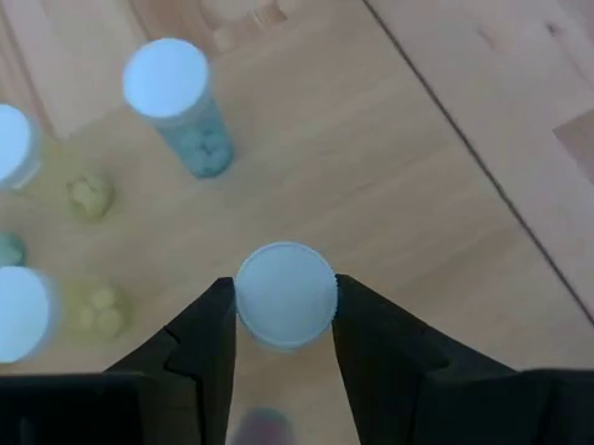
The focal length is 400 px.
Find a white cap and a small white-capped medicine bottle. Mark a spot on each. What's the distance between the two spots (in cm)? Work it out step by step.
White cap: at (285, 282), depth ≈ 10.1 cm
Small white-capped medicine bottle: at (10, 158), depth ≈ 11.9 cm
Offset in the image plane ≈ 8.7 cm
Depth offset = 11.9 − 10.1 = 1.8 cm
Straight-line distance = √(offset in the image plane² + depth offset²) = √(8.7² + 1.8²) = 8.9 cm
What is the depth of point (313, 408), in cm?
15.3
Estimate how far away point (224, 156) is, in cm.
16.7
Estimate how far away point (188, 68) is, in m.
0.12
